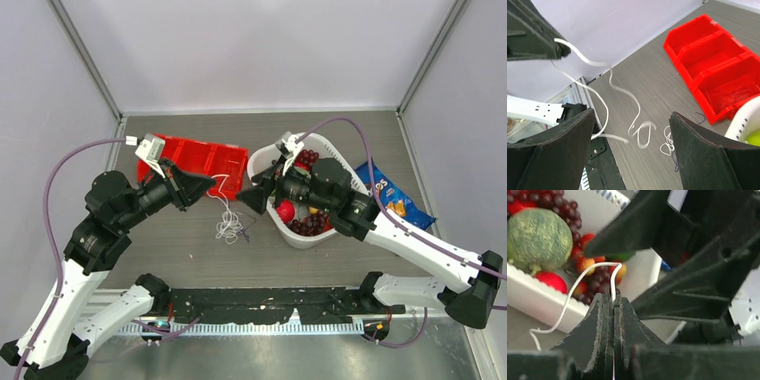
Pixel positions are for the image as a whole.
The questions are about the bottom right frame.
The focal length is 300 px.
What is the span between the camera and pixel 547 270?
51.1cm

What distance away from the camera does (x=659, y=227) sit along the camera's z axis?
0.929ft

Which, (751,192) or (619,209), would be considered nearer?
(751,192)

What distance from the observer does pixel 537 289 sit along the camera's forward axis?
38.9 centimetres

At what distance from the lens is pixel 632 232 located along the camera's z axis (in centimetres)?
26.8

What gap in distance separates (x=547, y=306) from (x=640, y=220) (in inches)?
9.64

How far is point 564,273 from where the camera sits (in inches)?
23.25

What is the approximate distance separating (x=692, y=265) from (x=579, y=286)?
1.260 ft

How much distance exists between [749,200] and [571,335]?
15.6 centimetres

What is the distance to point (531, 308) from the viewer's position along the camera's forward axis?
476mm

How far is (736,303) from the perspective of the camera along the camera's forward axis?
58.3 centimetres

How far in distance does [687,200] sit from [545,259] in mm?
295

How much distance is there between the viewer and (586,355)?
0.244 feet

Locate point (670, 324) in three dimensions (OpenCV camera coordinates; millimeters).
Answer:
(85, 91, 698)

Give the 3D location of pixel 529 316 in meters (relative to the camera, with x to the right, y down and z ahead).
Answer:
(-0.186, 0.056, 0.521)

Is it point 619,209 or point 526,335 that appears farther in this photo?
point 619,209

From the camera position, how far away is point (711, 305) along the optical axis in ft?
0.768

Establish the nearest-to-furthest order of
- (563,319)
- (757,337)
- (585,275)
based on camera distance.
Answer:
1. (563,319)
2. (585,275)
3. (757,337)

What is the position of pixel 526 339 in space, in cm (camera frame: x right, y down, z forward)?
(-18.2, 9.3, 50.0)

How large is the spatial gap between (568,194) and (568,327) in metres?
0.269

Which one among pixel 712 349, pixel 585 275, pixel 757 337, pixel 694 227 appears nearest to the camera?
pixel 712 349

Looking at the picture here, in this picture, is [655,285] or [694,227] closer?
[655,285]

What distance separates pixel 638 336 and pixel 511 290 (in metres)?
0.395
